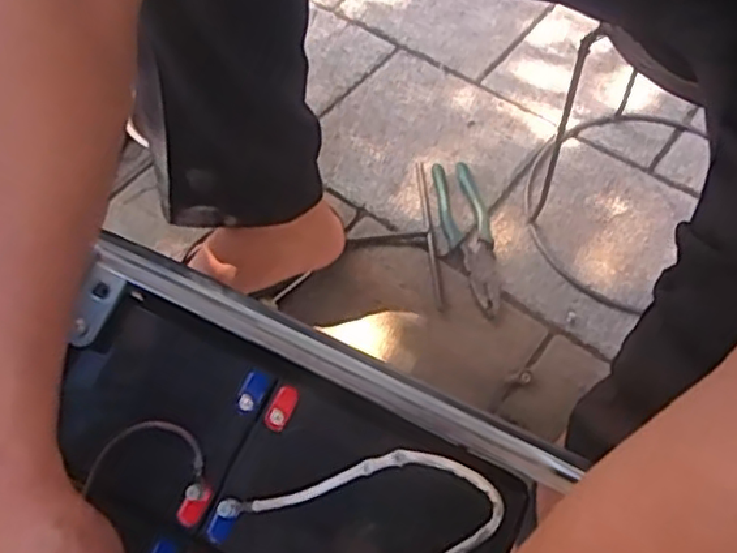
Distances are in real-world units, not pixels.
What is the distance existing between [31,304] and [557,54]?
805 millimetres

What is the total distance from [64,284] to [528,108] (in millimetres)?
691

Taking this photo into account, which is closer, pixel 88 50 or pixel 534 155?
pixel 88 50

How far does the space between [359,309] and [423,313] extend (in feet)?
0.222

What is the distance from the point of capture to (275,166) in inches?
26.78

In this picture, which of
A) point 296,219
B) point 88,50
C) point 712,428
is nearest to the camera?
point 712,428

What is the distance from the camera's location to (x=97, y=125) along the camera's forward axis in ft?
1.164

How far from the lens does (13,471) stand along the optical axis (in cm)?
34.8

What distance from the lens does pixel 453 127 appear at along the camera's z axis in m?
0.917

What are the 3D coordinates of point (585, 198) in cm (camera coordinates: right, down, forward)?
(25.4, -9.1, 85.1)

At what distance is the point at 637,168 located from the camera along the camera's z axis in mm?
872

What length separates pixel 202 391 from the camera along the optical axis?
1.709 ft

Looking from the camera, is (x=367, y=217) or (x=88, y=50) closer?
(x=88, y=50)

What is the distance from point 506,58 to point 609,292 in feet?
1.230

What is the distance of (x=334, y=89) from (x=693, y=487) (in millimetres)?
831

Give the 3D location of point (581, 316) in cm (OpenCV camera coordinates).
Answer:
(22.4, 4.0, 76.9)

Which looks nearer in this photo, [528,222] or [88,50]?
[88,50]

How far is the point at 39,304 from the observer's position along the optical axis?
13.95 inches

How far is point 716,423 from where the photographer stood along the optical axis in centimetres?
20.0

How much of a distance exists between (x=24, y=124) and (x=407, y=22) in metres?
0.776

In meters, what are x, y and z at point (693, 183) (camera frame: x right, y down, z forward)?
(0.382, -0.110, 0.844)

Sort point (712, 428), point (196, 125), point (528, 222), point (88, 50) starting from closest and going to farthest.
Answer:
point (712, 428) < point (88, 50) < point (196, 125) < point (528, 222)

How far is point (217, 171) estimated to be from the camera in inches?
26.10
